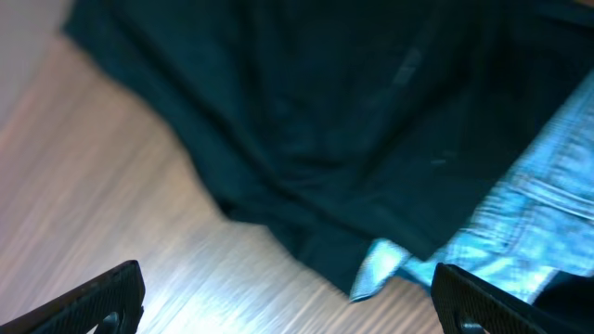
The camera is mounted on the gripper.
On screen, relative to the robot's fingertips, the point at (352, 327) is lower.
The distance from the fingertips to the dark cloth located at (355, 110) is 14.9 cm.
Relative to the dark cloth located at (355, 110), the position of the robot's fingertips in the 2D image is lower.
